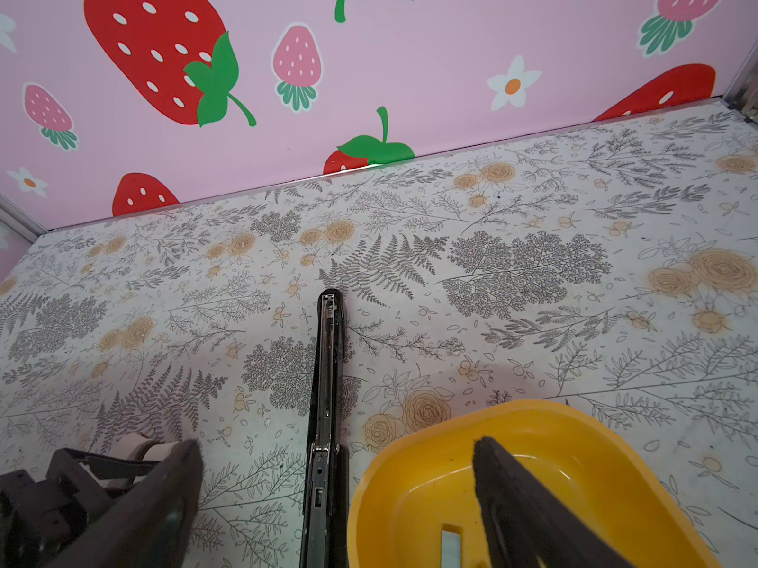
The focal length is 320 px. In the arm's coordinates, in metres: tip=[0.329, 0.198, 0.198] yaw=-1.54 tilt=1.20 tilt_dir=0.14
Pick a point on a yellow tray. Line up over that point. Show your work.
Yellow tray: at (381, 482)
Where the gripper would land: (405, 524)
Offset right in the picture ≈ -0.007 m
Offset up in the picture ≈ 0.017 m
Picture right, in the arm's axes = (cos(yaw), sin(yaw)) = (cos(-1.54), sin(-1.54)) = (0.031, -1.000)
Picture up, in the arm's axes = (-sin(yaw), cos(yaw)) = (1.000, 0.031)
Move = offset right × picture right + offset up × picture up = -0.007 × (0.031, -1.000) + 0.017 × (1.000, 0.031) = (0.017, 0.008) m
Target = tip + move = (0.329, 0.198) + (0.017, 0.008) = (0.346, 0.206) m
Length of the move = √(0.017² + 0.008²) = 0.019 m
Lined up before the move (within 0.02 m)? 0.019 < 0.02, so yes
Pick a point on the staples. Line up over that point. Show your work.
Staples: at (452, 545)
Where the gripper would land: (405, 524)
Offset right in the picture ≈ 0.029 m
Offset up in the picture ≈ -0.012 m
Picture right, in the arm's axes = (cos(yaw), sin(yaw)) = (cos(-1.54), sin(-1.54)) = (0.031, -1.000)
Picture up, in the arm's axes = (-sin(yaw), cos(yaw)) = (1.000, 0.031)
Move = offset right × picture right + offset up × picture up = 0.029 × (0.031, -1.000) + (-0.012) × (1.000, 0.031) = (-0.011, -0.029) m
Target = tip + move = (0.329, 0.198) + (-0.011, -0.029) = (0.318, 0.169) m
Length of the move = √((-0.011)² + (-0.029)²) = 0.031 m
Lined up before the move (within 0.02 m)? 0.031 ≥ 0.02, so no
